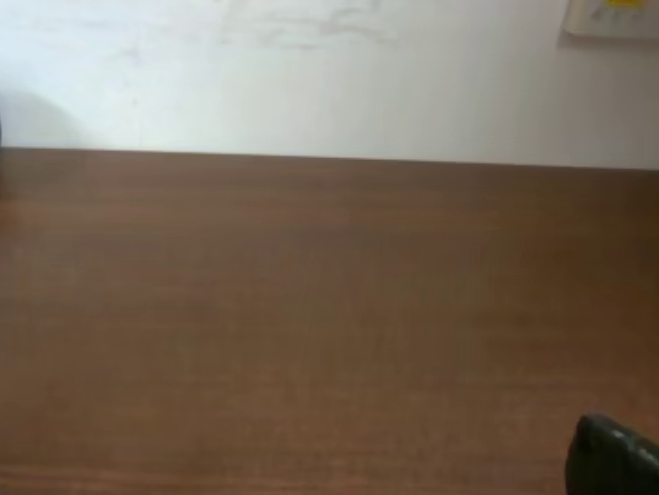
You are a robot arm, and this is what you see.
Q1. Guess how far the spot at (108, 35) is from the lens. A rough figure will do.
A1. The camera is separated from the spot at (108, 35) by 54 centimetres.

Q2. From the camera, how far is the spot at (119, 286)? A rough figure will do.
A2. From the viewpoint of this photo, the spot at (119, 286) is 40 centimetres away.

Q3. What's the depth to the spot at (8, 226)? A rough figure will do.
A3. Looking through the camera, the spot at (8, 226) is about 45 centimetres away.

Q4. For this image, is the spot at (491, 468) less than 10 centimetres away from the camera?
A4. nope

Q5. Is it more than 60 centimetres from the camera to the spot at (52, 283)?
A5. nope

